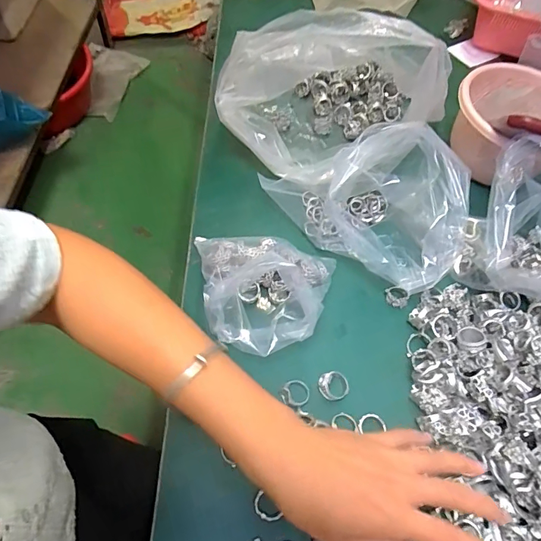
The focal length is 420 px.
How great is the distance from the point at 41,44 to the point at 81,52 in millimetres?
106

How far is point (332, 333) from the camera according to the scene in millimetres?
400

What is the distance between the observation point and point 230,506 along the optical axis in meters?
0.32

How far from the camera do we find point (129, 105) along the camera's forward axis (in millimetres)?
1398

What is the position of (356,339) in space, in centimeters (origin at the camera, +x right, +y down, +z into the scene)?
(8.2, 6.6, 40.0)

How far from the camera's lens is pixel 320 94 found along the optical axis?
53.6cm

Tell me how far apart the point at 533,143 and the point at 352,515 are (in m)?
0.36

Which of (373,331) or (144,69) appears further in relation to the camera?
(144,69)

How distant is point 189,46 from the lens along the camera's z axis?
5.028 feet

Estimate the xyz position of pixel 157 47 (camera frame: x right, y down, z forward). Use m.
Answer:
(-0.412, -0.810, 1.519)

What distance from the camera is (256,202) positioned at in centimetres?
45.5

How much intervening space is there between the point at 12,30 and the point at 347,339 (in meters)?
1.38

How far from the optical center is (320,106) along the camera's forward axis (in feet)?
1.75

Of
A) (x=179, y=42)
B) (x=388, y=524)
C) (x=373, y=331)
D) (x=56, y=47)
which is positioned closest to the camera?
(x=388, y=524)

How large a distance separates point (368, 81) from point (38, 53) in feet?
3.56

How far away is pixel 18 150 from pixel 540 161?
1112 mm

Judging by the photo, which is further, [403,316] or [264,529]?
[403,316]

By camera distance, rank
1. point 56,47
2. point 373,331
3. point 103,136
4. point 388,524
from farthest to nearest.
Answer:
point 103,136 > point 56,47 > point 373,331 > point 388,524

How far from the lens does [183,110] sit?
56.62 inches

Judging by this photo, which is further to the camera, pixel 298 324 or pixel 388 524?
pixel 298 324

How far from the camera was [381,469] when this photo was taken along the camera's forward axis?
26.6cm

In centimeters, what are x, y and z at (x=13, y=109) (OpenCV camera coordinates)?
(-60.9, -38.2, 98.9)

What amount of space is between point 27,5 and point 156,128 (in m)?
0.46
